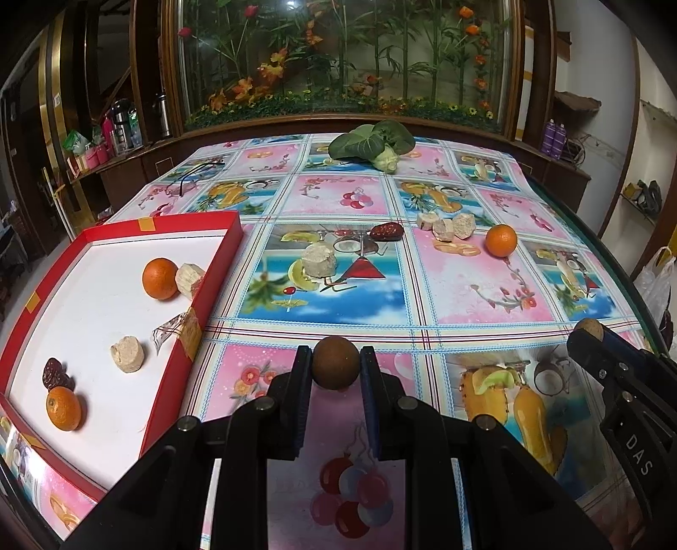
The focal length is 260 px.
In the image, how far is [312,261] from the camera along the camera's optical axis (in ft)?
0.654

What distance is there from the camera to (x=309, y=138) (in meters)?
0.487

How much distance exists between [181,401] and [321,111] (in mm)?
1322

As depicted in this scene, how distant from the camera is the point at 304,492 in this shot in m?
0.099

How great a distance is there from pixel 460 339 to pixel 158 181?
21.59 inches

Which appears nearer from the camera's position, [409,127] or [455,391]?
[455,391]

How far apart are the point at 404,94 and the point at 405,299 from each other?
4.224ft

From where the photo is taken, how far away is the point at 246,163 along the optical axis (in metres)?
0.440

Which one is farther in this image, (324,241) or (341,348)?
(324,241)

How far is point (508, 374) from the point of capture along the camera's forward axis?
0.141 m

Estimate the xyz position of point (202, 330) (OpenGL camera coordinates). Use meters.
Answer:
(-0.094, -0.031, -0.166)

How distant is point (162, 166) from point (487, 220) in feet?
5.000

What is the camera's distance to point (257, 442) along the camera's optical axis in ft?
0.198

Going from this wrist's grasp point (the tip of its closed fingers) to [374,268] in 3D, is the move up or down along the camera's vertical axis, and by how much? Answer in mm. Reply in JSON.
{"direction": "up", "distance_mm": 50}

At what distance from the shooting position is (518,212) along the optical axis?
31.5 cm

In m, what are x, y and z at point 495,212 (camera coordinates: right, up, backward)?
(0.225, 0.105, -0.308)

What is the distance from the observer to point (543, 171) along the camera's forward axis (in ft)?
3.125

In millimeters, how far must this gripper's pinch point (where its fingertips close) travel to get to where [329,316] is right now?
54

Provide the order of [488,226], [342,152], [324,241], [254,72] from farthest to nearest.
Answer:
1. [254,72]
2. [342,152]
3. [488,226]
4. [324,241]

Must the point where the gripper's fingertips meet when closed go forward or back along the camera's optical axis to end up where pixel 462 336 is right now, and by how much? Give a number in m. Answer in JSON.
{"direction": "forward", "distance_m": 0.036}

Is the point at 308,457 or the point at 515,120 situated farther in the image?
the point at 515,120

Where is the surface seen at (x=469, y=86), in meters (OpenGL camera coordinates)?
(0.699, 1.039, -0.926)

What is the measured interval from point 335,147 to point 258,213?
0.684 feet

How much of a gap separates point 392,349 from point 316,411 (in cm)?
6.2

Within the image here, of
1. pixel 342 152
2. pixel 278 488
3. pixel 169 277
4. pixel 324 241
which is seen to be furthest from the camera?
pixel 342 152

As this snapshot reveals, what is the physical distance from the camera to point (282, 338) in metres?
0.168

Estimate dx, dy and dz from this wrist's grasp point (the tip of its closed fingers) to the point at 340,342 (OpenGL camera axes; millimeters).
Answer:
(2, 10, 16)
